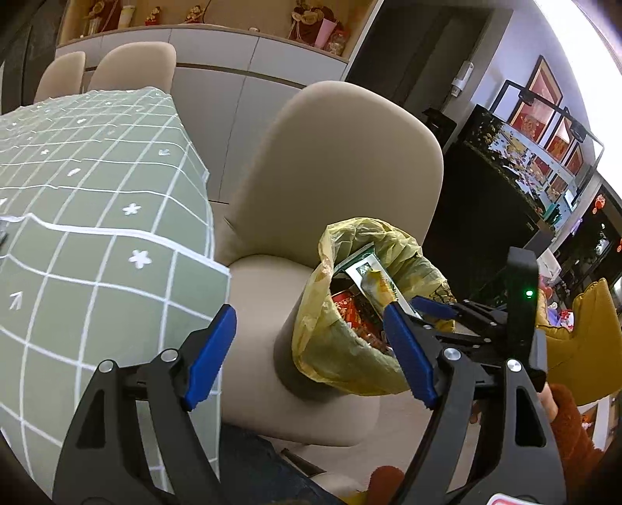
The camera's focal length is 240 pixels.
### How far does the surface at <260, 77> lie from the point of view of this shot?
0.85 m.

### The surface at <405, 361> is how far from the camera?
0.08 m.

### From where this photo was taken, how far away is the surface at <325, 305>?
0.22 m.

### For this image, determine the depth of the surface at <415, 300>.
0.26 m.

